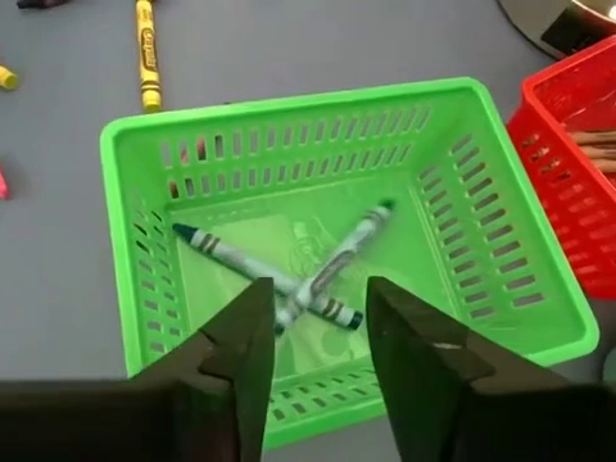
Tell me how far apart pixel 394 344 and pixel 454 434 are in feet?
0.082

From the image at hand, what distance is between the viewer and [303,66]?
0.774 feet

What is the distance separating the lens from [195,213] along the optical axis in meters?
0.191

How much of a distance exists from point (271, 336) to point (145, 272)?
2.77 inches

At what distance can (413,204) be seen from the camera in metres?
0.214

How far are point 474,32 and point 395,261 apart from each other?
0.167 m

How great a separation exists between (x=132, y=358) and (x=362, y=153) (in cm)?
13.0

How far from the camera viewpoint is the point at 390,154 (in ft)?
0.660

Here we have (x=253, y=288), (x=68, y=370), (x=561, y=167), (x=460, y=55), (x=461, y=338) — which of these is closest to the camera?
(x=461, y=338)

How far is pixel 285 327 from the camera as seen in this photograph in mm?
180

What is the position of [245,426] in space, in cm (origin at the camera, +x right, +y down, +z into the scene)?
(-1.0, 3.1, 6.6)

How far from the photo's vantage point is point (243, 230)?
193 mm

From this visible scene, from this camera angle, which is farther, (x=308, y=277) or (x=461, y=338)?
(x=308, y=277)

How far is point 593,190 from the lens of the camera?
0.176 metres

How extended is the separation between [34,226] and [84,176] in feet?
0.103

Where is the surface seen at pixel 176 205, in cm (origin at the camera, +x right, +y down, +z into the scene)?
(-6.0, -1.1, 18.6)

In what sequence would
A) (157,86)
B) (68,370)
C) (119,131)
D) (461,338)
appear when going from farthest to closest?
(157,86) > (68,370) > (119,131) > (461,338)

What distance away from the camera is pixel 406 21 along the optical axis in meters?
0.262

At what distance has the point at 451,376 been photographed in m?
0.066

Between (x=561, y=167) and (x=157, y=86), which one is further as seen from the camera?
(x=157, y=86)

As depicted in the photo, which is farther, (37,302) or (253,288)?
(37,302)

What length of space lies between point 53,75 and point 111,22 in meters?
0.045

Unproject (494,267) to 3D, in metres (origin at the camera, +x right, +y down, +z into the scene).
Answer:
(0.078, 0.015, 0.178)
